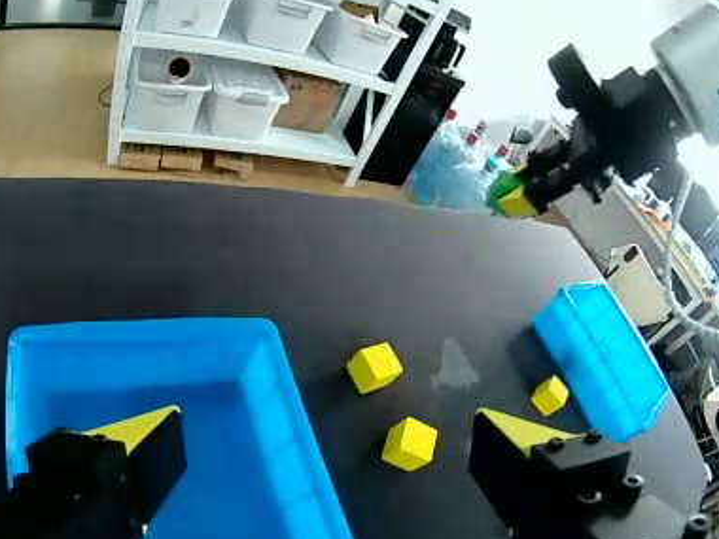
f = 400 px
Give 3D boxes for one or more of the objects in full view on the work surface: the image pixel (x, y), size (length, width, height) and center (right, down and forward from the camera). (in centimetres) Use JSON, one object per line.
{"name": "yellow cube", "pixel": [409, 445], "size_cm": [3.7, 3.3, 3.0], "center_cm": [3.9, 14.2, 29.7]}
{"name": "yellow cube", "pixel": [371, 369], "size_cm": [3.4, 3.2, 2.9], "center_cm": [1.2, 8.7, 33.3]}

